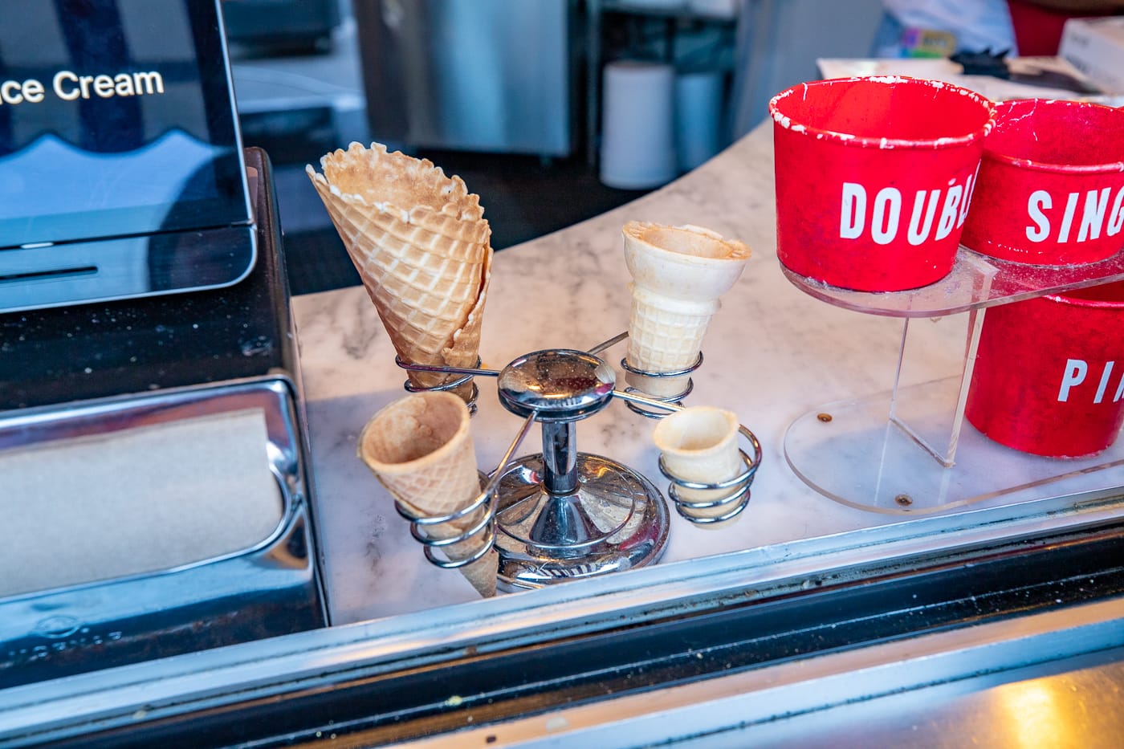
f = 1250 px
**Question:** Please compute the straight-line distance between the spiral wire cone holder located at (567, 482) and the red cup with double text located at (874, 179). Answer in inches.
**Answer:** Approximately 8.0 inches.

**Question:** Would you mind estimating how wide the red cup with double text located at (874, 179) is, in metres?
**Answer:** Approximately 0.106 metres.

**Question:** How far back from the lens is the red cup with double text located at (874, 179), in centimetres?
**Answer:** Approximately 55.5 centimetres.

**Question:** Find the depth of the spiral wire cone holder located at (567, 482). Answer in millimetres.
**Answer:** Approximately 610 millimetres.

